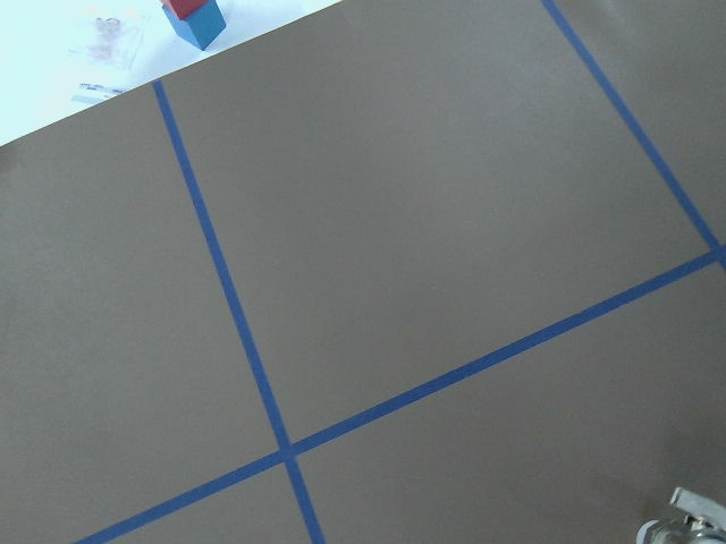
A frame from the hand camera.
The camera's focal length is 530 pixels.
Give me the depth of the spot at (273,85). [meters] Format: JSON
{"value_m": 0.531}
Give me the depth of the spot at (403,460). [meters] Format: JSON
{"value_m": 0.425}
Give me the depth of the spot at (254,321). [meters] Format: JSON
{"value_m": 0.466}
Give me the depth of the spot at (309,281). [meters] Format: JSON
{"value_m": 0.472}
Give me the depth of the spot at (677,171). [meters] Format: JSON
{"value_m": 0.475}
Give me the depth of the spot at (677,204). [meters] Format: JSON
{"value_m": 0.467}
